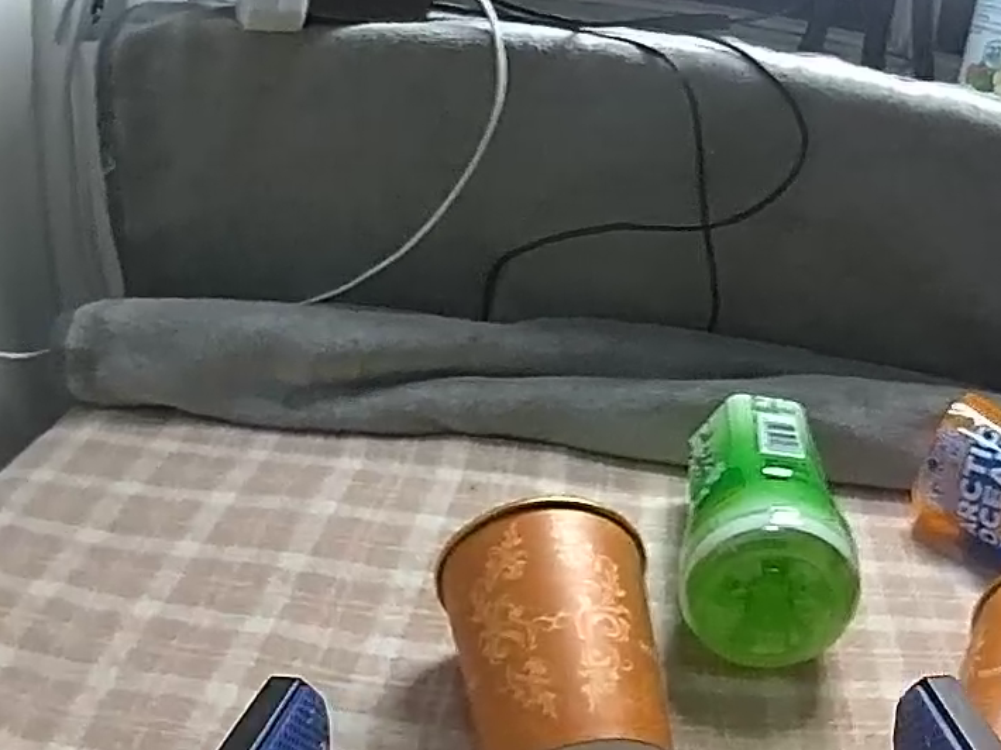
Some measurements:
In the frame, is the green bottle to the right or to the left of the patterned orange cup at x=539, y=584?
Right
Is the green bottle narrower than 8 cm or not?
Yes
